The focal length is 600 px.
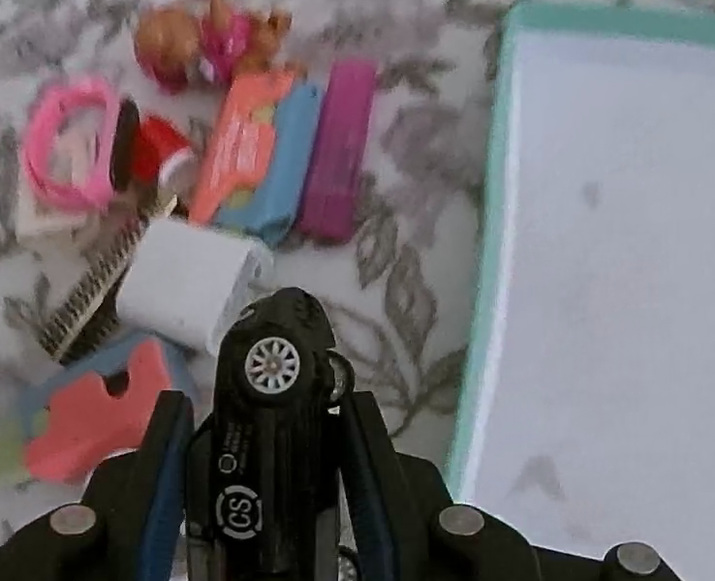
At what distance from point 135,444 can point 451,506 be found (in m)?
0.141

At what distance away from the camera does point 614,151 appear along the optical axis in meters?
0.199

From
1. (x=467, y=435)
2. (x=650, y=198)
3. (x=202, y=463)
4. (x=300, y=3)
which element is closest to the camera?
(x=202, y=463)

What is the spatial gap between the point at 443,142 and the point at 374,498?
16.4cm

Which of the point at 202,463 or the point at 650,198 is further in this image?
the point at 650,198

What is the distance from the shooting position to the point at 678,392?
0.548ft

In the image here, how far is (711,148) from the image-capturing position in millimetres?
190

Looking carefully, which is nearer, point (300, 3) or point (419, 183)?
point (419, 183)

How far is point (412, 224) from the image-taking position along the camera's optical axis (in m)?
0.213

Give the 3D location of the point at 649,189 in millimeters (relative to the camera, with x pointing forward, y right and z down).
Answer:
(191, 105, -33)

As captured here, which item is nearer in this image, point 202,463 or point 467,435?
point 202,463

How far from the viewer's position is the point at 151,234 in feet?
0.667

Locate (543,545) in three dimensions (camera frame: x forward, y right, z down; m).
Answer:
(0.162, 0.058, 0.076)

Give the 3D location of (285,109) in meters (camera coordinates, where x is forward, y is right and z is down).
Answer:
(0.220, -0.027, -0.069)

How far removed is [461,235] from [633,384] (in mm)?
78

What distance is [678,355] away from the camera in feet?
0.561

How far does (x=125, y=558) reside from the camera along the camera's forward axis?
6.9 centimetres

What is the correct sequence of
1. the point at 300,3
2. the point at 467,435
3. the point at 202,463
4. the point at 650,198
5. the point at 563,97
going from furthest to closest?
the point at 300,3, the point at 563,97, the point at 650,198, the point at 467,435, the point at 202,463

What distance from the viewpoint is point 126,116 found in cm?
22.2

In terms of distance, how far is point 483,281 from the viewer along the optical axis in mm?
167

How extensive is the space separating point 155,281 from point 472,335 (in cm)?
10.8

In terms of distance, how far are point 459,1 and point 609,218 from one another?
12.2cm

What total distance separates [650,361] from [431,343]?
0.240 feet
